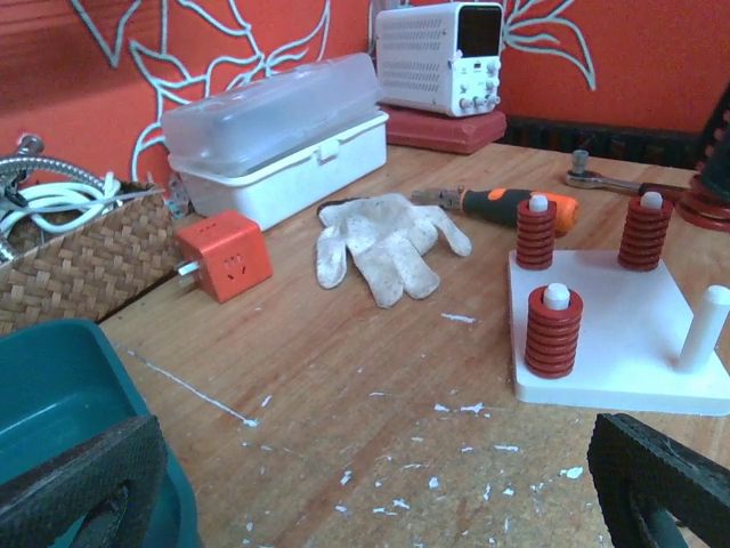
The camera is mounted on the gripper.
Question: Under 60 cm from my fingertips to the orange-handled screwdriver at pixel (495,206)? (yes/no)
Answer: yes

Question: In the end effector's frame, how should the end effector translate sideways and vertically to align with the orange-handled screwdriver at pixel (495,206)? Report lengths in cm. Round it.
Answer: Go 12 cm to the right and 6 cm down.

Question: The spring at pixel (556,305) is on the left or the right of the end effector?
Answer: Right.

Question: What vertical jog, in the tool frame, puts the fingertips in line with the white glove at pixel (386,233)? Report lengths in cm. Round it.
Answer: The TCP, moving up or down in the end effector's frame to center on the white glove at pixel (386,233), needs to go 8 cm down.

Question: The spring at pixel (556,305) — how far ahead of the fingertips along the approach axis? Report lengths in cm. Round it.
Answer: 15 cm from the fingertips.

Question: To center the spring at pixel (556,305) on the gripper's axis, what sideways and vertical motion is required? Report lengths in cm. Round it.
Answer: To center the spring at pixel (556,305) on the tool axis, the gripper moves 10 cm to the right and 5 cm down.

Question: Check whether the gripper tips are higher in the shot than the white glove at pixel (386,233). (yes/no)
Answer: No.

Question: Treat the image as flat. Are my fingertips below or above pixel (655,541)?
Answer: The fingertips appear above pixel (655,541) in the image.

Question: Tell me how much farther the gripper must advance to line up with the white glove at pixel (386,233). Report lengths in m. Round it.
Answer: Approximately 0.34 m.

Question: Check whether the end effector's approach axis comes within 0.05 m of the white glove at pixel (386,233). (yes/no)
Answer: no

